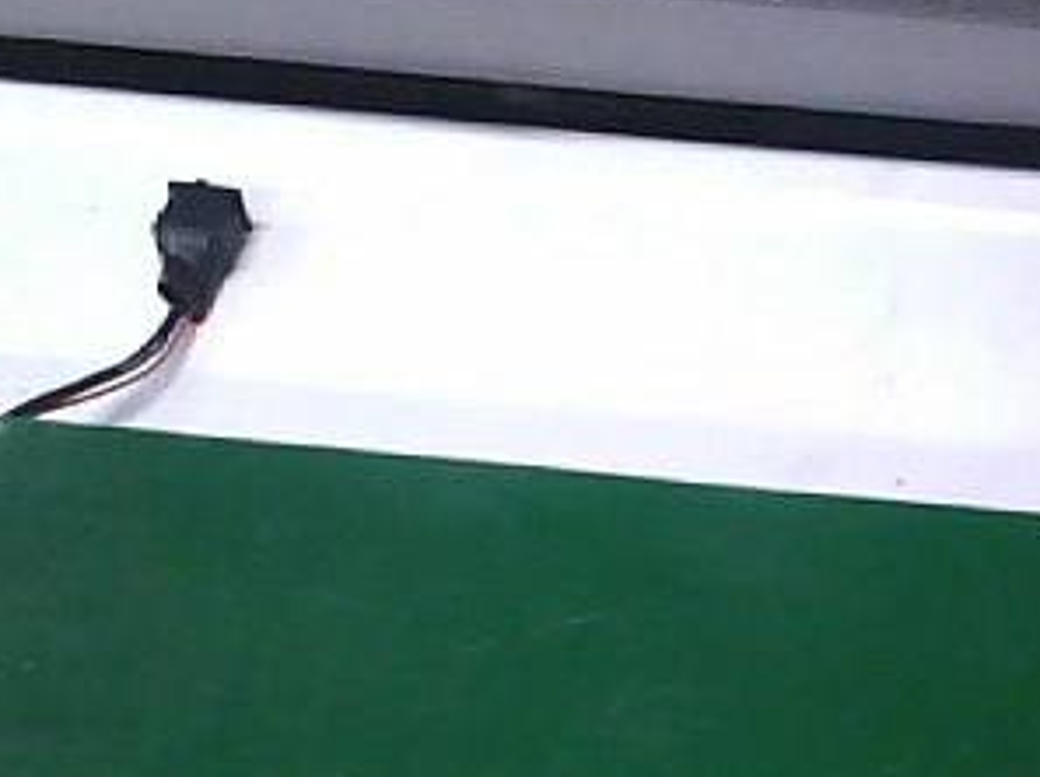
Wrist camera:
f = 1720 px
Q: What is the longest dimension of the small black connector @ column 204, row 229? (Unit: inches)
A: approx. 1.4 in
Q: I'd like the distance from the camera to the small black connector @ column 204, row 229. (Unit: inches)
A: approx. 18.5 in
